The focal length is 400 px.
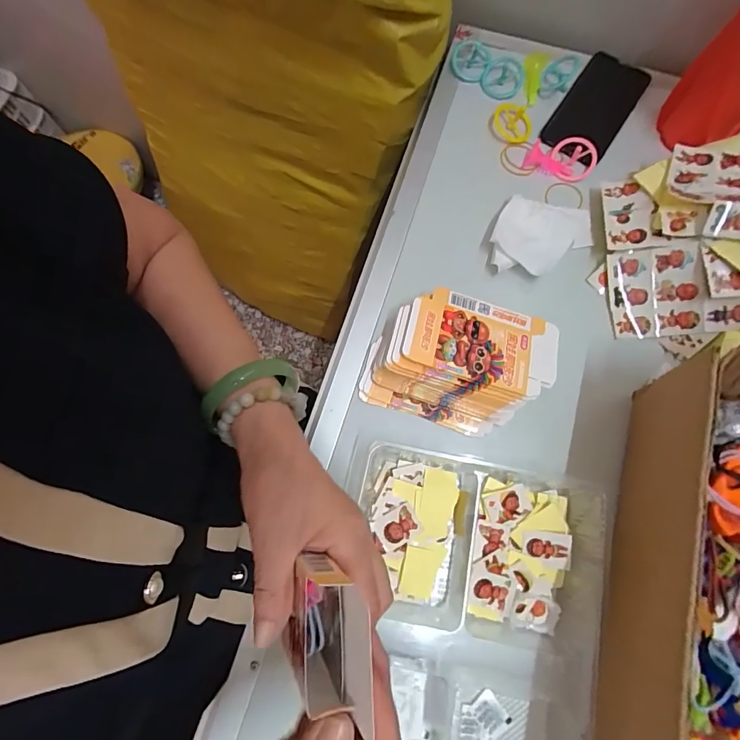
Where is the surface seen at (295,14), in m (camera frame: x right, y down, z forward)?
(-0.083, -0.399, 0.454)

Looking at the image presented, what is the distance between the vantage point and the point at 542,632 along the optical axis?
1.147ft

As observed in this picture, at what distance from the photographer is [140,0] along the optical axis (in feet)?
1.64

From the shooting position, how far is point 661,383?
34.2 centimetres

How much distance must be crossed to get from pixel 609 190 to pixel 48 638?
0.58m

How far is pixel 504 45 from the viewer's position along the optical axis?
1.716ft

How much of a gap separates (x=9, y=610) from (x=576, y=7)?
2.294 ft

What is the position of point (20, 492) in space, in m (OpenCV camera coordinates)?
(-0.145, 0.051, 0.168)

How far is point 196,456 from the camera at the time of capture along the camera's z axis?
26.8 centimetres

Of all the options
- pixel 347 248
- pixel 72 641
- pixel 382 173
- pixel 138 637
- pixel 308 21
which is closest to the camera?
pixel 72 641

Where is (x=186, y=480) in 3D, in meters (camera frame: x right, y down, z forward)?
(-0.120, 0.072, 0.264)

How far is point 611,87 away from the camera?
496 millimetres

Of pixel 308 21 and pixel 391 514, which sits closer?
pixel 391 514

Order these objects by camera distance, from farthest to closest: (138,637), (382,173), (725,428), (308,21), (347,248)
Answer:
1. (347,248)
2. (382,173)
3. (308,21)
4. (725,428)
5. (138,637)

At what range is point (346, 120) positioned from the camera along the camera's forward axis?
0.54 m

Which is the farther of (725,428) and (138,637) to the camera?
(725,428)

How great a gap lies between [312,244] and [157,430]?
60.9cm

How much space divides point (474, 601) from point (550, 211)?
405 mm

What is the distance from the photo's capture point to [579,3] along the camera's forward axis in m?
0.45

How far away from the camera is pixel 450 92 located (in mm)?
495

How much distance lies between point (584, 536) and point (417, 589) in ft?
0.50

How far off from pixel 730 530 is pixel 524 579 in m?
0.15

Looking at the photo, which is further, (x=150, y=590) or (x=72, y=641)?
(x=150, y=590)
